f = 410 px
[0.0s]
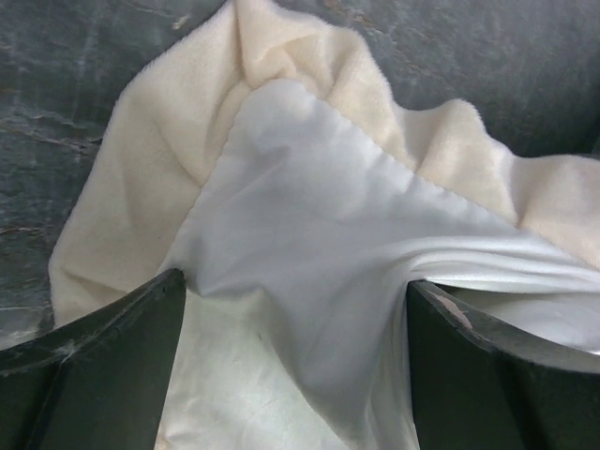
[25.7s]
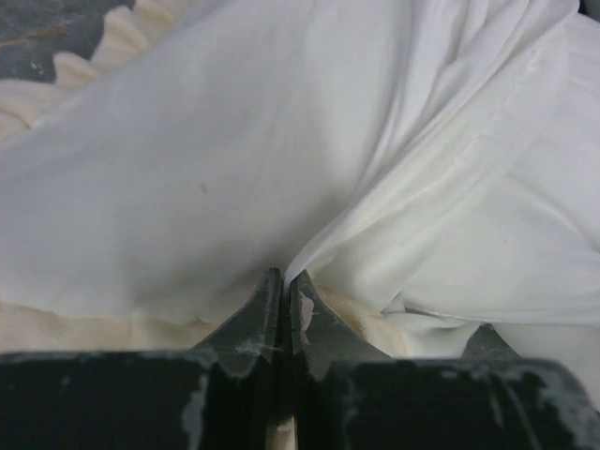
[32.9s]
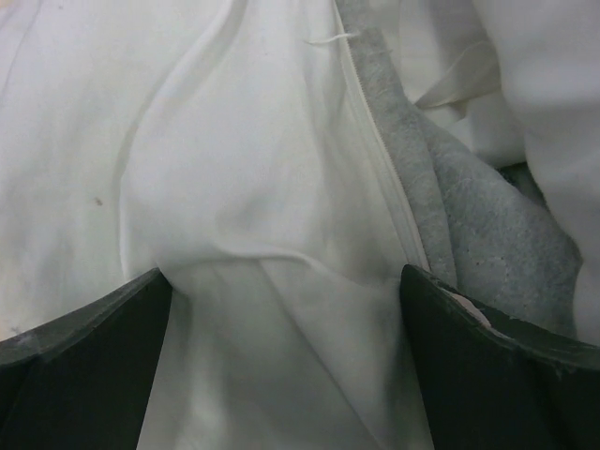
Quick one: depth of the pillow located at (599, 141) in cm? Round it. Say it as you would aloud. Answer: Nine centimetres.
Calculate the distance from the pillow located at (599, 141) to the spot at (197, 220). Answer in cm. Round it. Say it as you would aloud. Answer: Eleven centimetres.
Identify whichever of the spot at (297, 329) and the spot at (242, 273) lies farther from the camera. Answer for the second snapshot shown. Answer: The spot at (242, 273).
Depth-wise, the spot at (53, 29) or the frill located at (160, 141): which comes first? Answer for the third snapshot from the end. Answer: The spot at (53, 29).
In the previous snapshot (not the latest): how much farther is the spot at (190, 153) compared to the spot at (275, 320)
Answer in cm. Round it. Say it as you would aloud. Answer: Seven centimetres.
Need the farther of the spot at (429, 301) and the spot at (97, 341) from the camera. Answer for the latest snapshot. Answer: The spot at (429, 301).
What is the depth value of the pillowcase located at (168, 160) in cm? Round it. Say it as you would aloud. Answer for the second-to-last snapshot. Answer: Seventeen centimetres.
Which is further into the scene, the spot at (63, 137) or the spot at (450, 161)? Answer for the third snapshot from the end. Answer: The spot at (450, 161).
